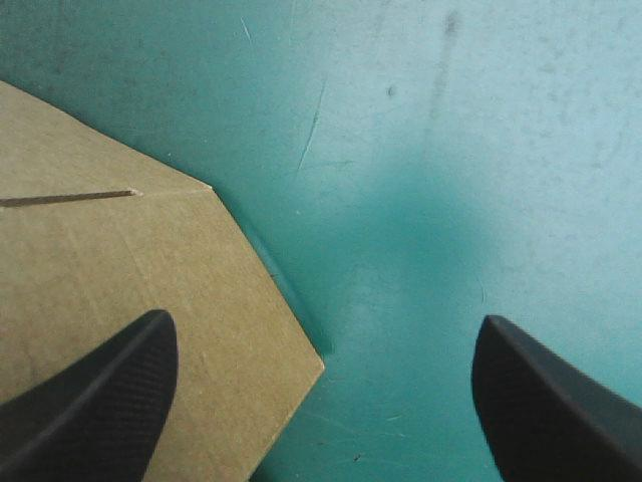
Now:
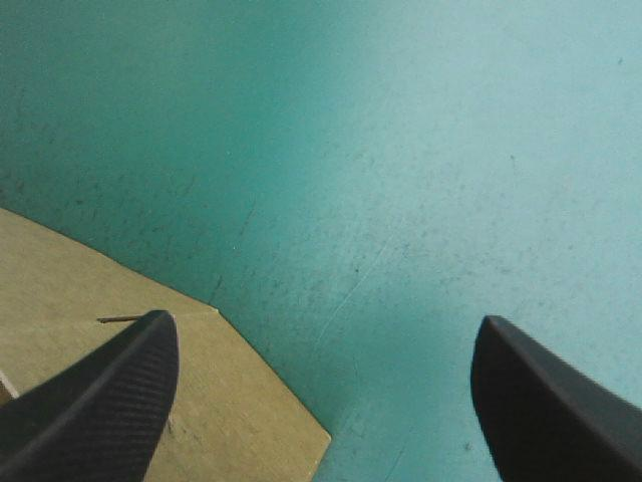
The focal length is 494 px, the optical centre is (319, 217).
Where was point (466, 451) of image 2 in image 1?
[394, 91]
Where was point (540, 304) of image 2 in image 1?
out of view
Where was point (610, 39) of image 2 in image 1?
out of view
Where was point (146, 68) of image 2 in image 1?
out of view
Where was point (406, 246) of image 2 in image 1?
out of view
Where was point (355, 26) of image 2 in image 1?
out of view
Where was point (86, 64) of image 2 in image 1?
out of view
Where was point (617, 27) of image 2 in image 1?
out of view
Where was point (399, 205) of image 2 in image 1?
out of view
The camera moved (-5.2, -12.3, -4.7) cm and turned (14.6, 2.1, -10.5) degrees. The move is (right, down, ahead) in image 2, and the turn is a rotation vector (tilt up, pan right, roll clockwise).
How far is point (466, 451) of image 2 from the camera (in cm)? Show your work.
In image 1: (394, 91)
Lens distortion: small
Without the rotation = (394, 91) rotated by (-14.6, -2.1, 10.5) degrees = (383, 233)
Shift in y = 233 - 451 = -218 px
Pixels from centre = 233 - 217 = 16 px
Depth = (focal length · move down - pixels from centre · move ahead) / shift = (494 · (-12.3) - 16 · (-4.7)) / (-218) = (-6076.2 - (-75.2)) / (-218) = -6001 / (-218) = 27.5 cm
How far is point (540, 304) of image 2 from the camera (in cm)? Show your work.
In image 1: out of view, so can't triangulate
Depth ≈ 28.6 cm
